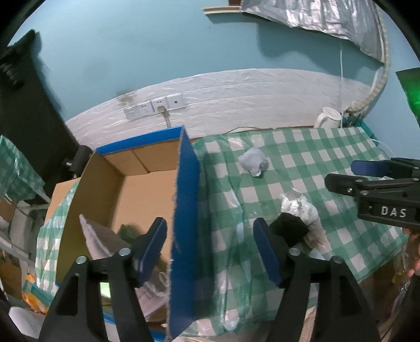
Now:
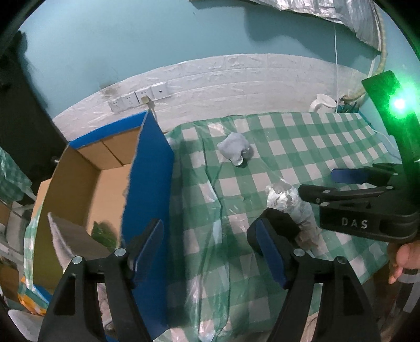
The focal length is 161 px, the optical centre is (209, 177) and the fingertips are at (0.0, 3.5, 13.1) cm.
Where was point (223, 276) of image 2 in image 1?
[246, 270]
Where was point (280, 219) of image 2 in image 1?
[293, 222]
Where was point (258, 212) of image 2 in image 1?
[274, 216]
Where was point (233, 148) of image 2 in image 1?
[253, 161]
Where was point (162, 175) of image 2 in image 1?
[192, 183]
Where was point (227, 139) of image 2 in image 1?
[248, 153]
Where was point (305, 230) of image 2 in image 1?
[313, 231]
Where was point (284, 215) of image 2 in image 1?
[296, 218]
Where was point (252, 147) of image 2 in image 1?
[267, 160]
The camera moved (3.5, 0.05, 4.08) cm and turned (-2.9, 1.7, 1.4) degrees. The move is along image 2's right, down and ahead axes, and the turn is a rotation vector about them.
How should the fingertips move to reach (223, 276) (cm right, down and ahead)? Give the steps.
Same point in image 1: (246, 270)
Lens distortion: too large to triangulate
Depth by eye ≈ 18.5 cm
Right of the camera ≈ 2.0 cm
Down from the camera ≈ 13.2 cm
From the fingertips = (right, down, depth) - fingertips = (2.0, 13.2, 18.5) - (0.0, 3.5, 13.1) = (2.0, 9.7, 5.4) cm
Between the fingers? no
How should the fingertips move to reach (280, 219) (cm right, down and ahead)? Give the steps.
Same point in image 1: (293, 222)
Lens distortion: too large to triangulate
Depth by eye ≈ 18.9 cm
Right of the camera ≈ 9.2 cm
Down from the camera ≈ 5.5 cm
From the fingertips = (right, down, depth) - fingertips = (9.2, 5.5, 18.9) - (0.0, 3.5, 13.1) = (9.2, 2.0, 5.8) cm
Between the fingers? no
